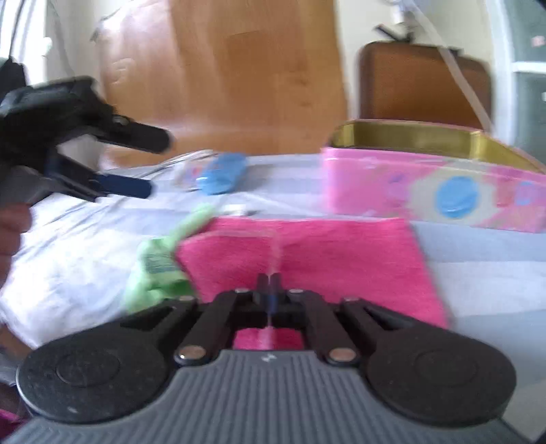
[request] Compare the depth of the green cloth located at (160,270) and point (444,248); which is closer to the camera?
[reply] The green cloth located at (160,270).
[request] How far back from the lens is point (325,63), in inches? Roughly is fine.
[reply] 19 in.
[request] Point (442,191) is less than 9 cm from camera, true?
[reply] No.
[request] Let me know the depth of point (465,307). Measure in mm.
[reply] 135 mm.
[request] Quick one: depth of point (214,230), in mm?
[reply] 244 mm.
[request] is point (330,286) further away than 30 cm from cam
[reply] No.
